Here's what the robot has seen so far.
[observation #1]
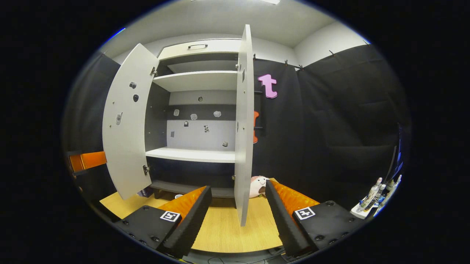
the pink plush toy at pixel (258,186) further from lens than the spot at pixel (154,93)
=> yep
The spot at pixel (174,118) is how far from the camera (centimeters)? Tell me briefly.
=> 75.2 centimeters from the camera.
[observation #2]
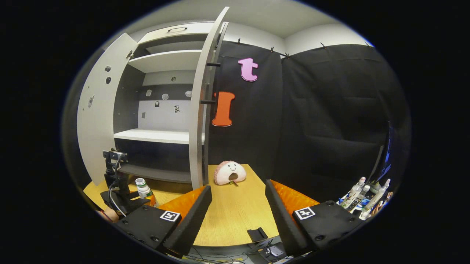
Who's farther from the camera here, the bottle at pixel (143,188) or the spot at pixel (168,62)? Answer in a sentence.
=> It's the spot at pixel (168,62).
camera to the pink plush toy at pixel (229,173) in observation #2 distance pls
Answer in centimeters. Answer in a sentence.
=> The depth is 69.8 centimeters.
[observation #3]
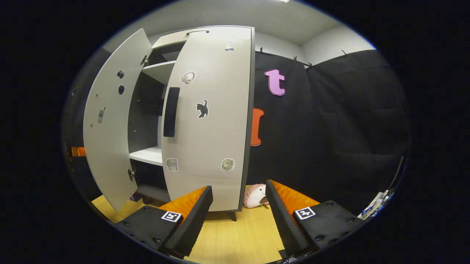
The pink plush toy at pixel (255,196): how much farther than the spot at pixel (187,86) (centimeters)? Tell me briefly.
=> Just about 23.9 centimeters.
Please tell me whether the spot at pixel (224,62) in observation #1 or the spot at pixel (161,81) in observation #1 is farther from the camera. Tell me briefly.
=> Looks like the spot at pixel (224,62) in observation #1.
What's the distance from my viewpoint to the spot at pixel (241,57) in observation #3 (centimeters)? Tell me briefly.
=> Depth: 35.1 centimeters.
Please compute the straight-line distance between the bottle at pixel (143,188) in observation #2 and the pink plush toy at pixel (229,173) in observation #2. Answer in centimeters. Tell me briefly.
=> Best guess: 51.8 centimeters.
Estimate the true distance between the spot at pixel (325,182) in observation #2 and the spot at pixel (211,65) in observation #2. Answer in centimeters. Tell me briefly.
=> ~110.0 centimeters
